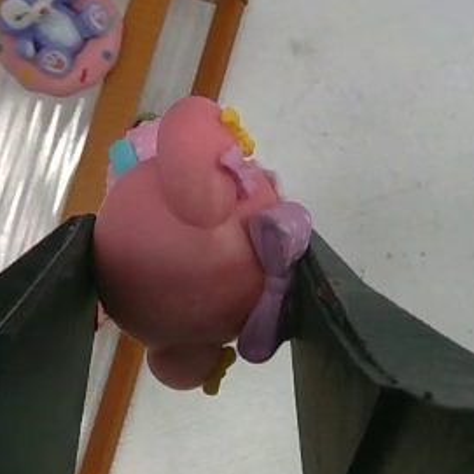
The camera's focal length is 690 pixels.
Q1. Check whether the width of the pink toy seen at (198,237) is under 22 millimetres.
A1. no

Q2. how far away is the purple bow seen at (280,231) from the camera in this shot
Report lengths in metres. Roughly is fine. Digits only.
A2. 0.13

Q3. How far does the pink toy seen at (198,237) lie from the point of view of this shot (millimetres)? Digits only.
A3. 127

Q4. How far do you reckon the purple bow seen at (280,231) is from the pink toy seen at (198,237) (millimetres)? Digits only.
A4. 15

